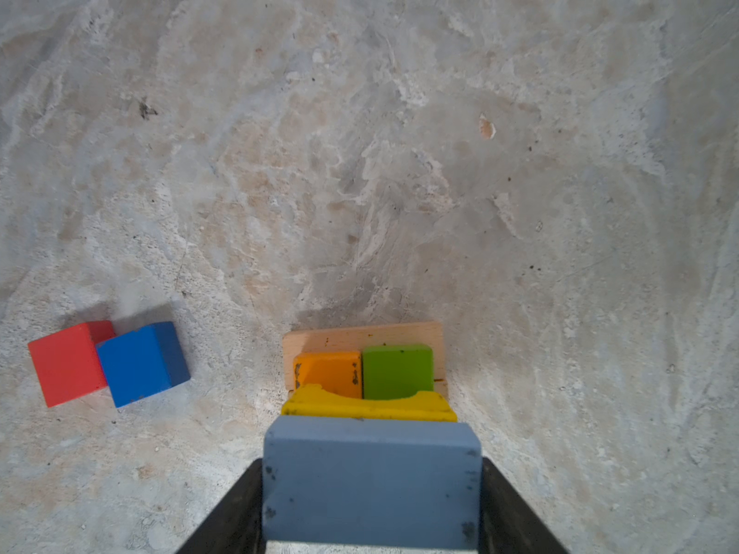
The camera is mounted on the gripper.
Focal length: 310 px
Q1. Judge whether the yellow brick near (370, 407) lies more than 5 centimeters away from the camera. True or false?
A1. True

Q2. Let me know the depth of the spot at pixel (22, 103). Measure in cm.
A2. 16.7

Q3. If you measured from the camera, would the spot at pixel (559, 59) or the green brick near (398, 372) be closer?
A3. green brick near (398, 372)

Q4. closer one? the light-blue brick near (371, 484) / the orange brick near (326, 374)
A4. light-blue brick

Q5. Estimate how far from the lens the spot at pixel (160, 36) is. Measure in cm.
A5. 16.9

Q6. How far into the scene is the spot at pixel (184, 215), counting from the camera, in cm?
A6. 16.3

